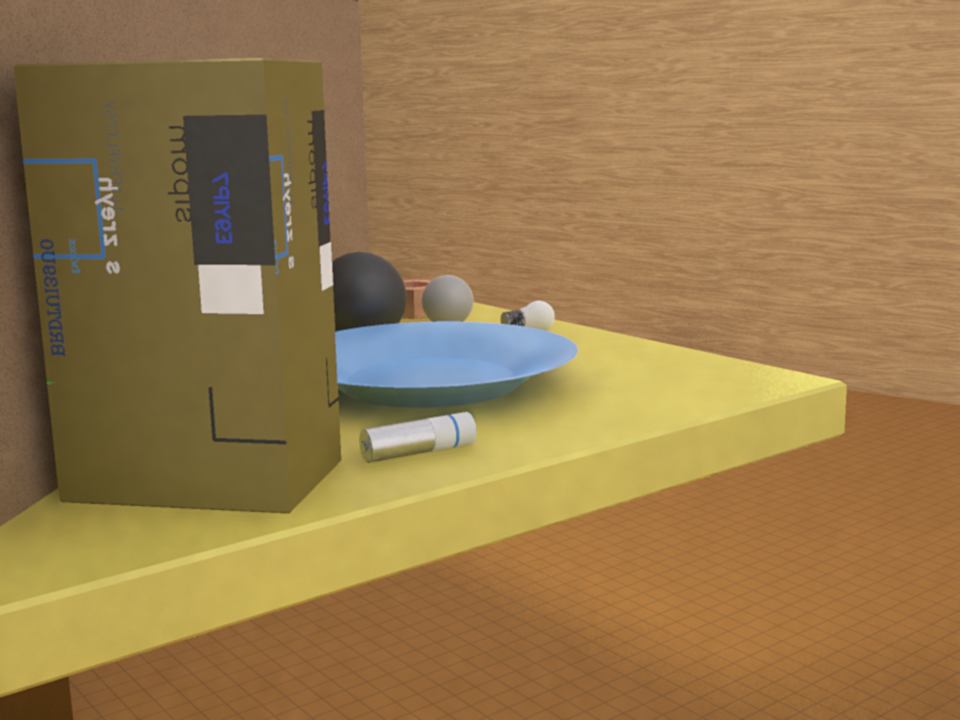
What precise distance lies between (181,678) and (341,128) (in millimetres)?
1541

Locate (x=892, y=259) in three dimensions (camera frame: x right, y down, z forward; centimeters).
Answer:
(134.7, -32.8, 386.5)

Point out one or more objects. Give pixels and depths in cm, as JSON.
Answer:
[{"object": "bulb", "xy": [530, 316], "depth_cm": 74.3}, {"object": "box", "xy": [183, 279], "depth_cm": 42.9}]

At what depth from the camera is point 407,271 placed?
5116 mm

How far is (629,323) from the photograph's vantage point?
4505 millimetres

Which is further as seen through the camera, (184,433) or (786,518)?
(786,518)

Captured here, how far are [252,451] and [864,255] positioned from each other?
375.3 cm

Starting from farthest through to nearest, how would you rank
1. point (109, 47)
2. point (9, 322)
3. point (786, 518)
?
point (786, 518)
point (109, 47)
point (9, 322)

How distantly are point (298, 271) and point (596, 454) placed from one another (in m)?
0.16

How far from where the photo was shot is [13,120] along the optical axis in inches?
17.34

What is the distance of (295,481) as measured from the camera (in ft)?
1.47

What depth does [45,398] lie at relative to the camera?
18.36 inches

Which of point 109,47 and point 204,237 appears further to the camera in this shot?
point 109,47

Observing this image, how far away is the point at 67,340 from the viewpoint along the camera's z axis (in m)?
0.44

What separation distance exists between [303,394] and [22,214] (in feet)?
0.41

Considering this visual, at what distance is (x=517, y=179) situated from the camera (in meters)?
4.68

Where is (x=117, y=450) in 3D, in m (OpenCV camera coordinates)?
(-0.138, 0.034, 0.450)

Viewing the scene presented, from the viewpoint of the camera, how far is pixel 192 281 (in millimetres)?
428
